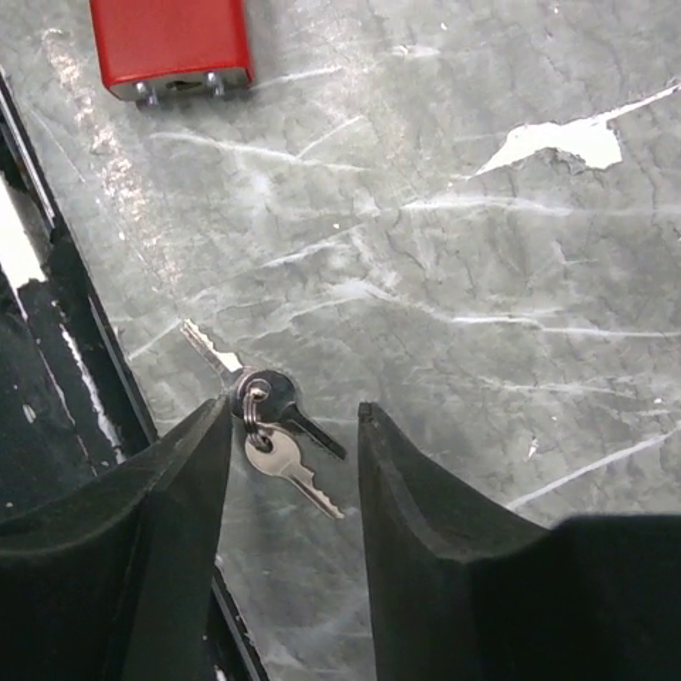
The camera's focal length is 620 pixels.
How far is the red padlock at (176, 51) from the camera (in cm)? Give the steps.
True size ≈ 3.3 cm
Endpoints: (98, 51), (248, 51)
Size in the image = 248 − 98 = 150 px
Distance = focal length × true size / size in the image = 620 × 3.3 / 150 = 13.6 cm
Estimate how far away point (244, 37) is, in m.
0.136
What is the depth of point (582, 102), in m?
0.146
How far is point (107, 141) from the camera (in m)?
0.155
